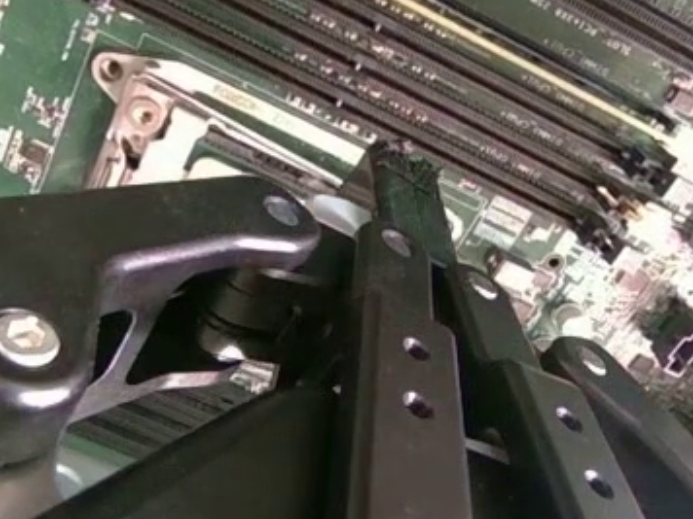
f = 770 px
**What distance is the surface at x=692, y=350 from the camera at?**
The depth is 8.2 inches.

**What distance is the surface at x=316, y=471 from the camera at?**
The depth is 3.1 inches.

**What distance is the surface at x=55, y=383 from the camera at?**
The depth is 2.7 inches.

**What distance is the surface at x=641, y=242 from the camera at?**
The depth is 7.4 inches.

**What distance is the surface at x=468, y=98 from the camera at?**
The depth is 7.4 inches.

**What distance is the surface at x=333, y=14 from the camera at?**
The depth is 7.0 inches.

